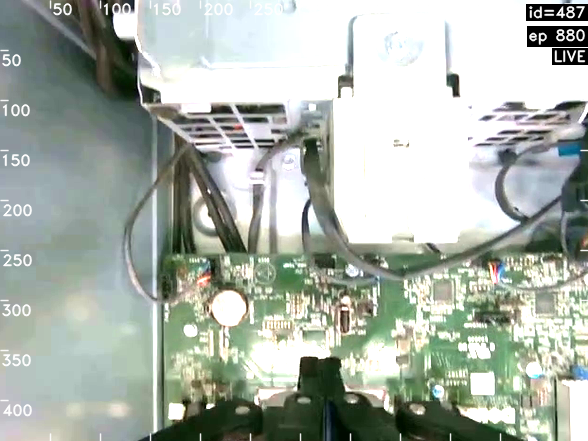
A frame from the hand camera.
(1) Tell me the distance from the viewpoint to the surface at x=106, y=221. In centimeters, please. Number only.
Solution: 16.2
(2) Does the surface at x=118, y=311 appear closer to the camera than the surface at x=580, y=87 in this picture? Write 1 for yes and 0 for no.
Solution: 0
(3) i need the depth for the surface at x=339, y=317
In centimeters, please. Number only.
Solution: 20.5
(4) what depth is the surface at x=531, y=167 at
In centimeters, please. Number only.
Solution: 23.0
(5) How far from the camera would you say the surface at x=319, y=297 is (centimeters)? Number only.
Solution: 21.7
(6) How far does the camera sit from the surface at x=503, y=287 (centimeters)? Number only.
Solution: 21.4
